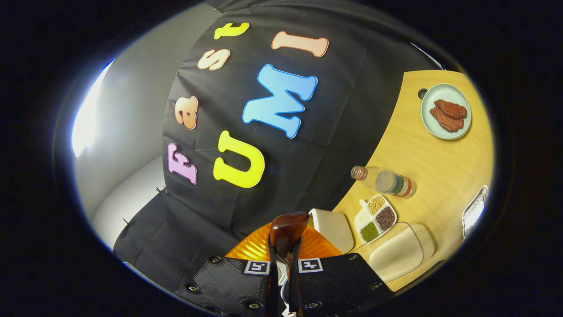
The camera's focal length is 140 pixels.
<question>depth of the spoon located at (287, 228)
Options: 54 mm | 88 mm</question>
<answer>88 mm</answer>
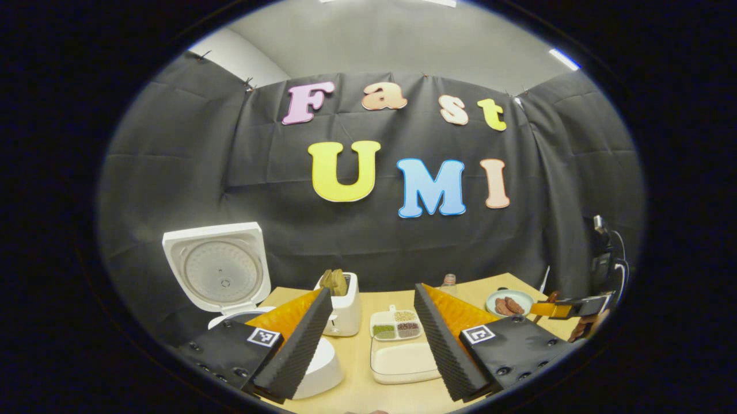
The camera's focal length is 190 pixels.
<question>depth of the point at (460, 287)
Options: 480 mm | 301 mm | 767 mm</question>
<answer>767 mm</answer>
